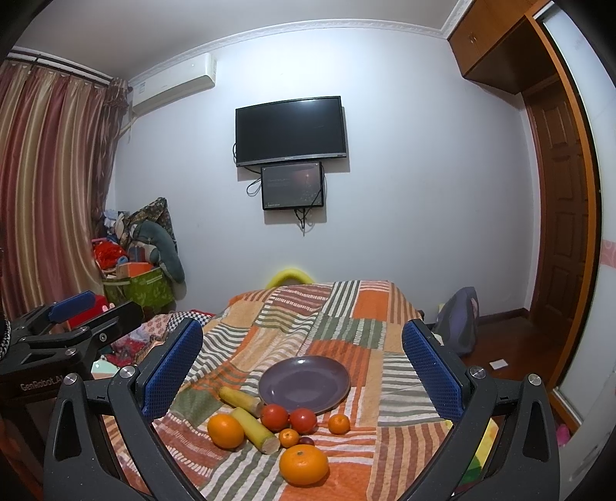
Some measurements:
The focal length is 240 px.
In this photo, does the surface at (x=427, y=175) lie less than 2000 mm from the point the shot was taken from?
yes
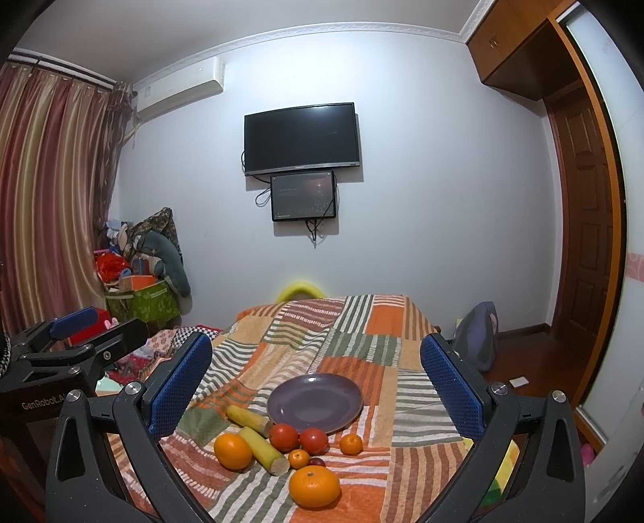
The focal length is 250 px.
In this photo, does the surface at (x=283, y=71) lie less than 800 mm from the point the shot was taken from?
no
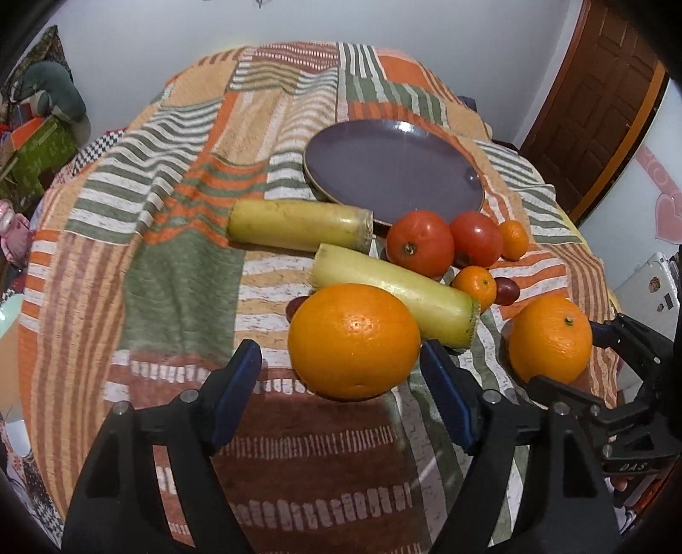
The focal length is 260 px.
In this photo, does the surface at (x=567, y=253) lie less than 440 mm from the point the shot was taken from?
yes
